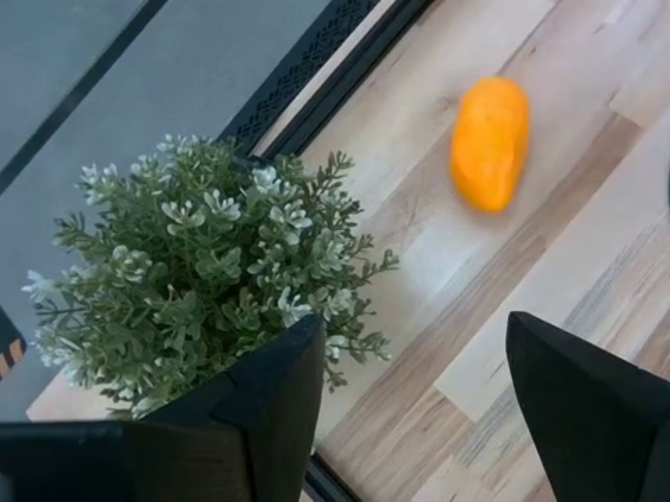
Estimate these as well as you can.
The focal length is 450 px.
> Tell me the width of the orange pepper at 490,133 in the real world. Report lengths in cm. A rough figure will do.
6
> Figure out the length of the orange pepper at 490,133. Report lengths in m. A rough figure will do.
0.11
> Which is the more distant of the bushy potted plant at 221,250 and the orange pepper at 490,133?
orange pepper
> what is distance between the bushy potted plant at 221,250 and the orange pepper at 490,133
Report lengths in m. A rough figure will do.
0.23
